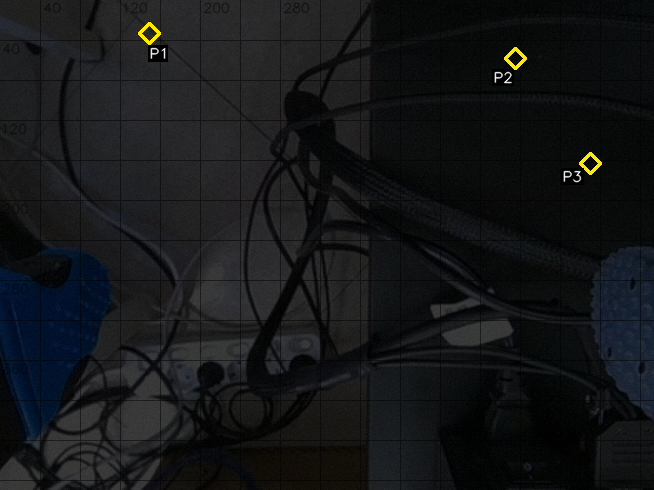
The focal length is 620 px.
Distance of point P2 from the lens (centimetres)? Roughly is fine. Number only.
31
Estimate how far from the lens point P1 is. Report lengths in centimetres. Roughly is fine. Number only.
78
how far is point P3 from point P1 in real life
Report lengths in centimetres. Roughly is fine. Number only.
63
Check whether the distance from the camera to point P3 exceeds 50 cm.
Nope
